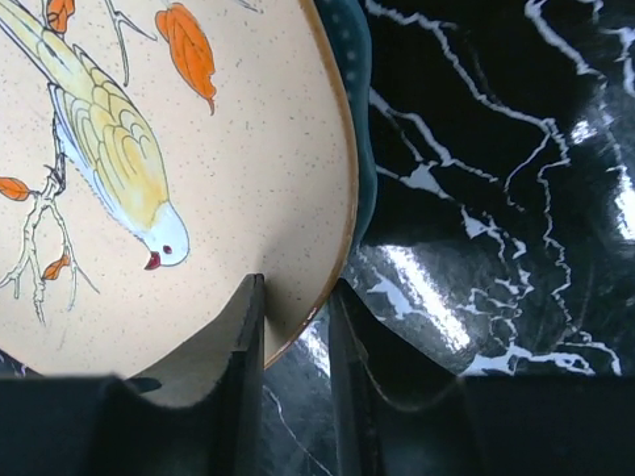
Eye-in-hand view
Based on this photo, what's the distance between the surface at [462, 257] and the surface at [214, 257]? 2.9 inches
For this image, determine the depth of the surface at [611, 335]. 5.9 inches
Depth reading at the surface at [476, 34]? 5.0 inches
